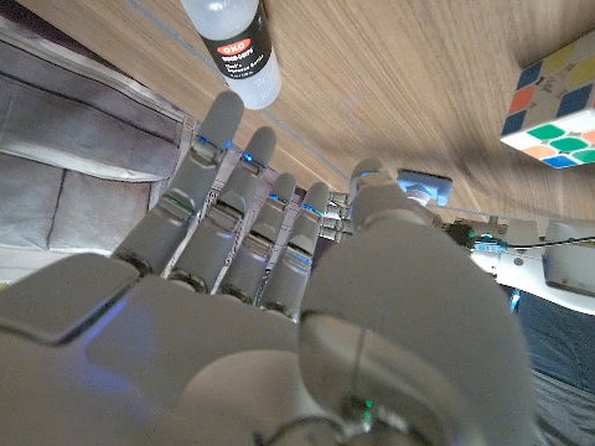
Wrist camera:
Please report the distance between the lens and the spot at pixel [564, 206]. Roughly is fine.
Approximately 42 cm
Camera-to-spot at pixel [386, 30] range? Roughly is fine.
Approximately 24 cm
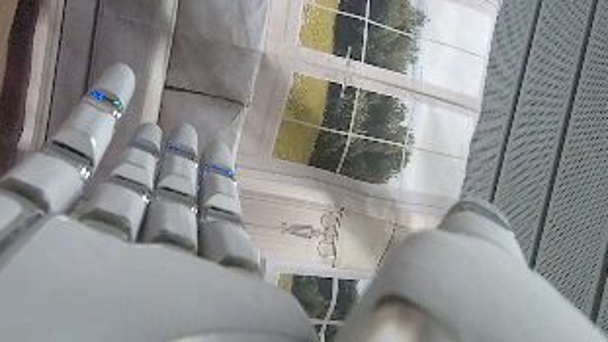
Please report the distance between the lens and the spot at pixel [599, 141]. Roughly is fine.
Approximately 144 cm
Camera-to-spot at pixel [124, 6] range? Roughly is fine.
Approximately 65 cm
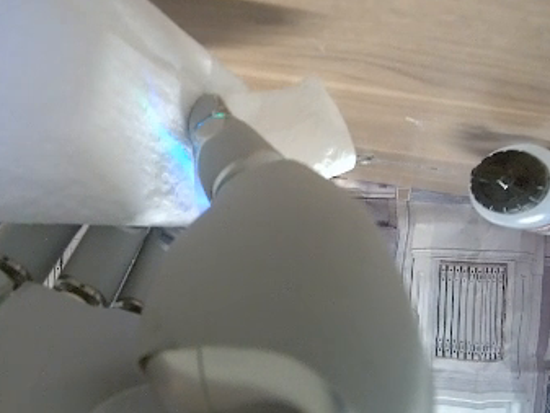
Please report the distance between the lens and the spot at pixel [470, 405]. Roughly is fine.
Approximately 85 cm
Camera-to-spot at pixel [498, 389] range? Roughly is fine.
Approximately 86 cm
